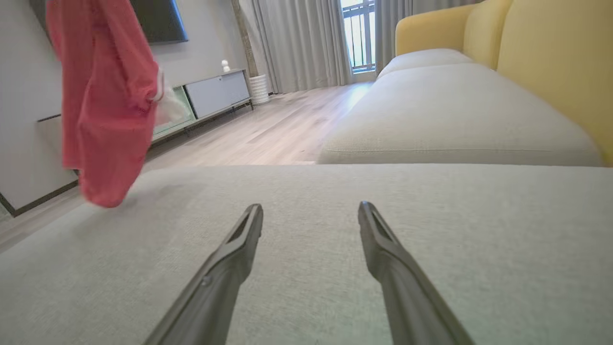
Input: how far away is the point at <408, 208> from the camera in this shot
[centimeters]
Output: 25.1 cm
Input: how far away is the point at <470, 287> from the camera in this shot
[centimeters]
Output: 16.5 cm
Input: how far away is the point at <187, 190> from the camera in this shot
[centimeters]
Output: 40.4 cm
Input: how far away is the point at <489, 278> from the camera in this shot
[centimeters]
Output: 16.8 cm
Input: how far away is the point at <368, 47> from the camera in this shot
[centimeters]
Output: 326.6 cm
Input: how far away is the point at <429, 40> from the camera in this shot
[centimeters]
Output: 214.2 cm
